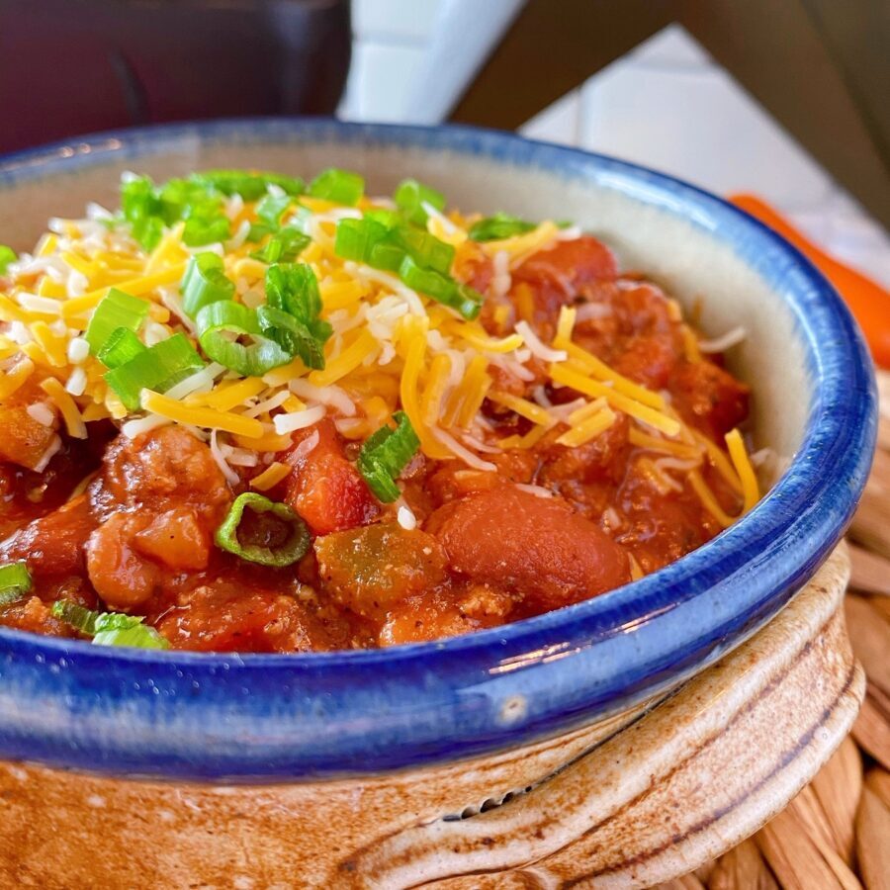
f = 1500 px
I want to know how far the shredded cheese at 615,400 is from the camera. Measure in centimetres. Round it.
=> I'd say 15 cm.
